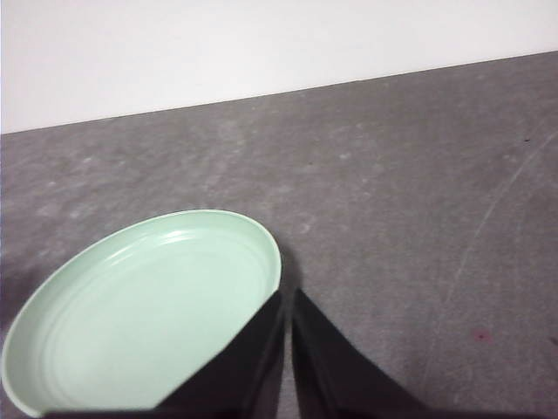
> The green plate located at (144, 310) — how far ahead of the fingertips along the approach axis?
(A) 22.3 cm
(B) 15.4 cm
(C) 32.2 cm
(B)
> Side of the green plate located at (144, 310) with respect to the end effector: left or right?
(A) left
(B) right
(A)
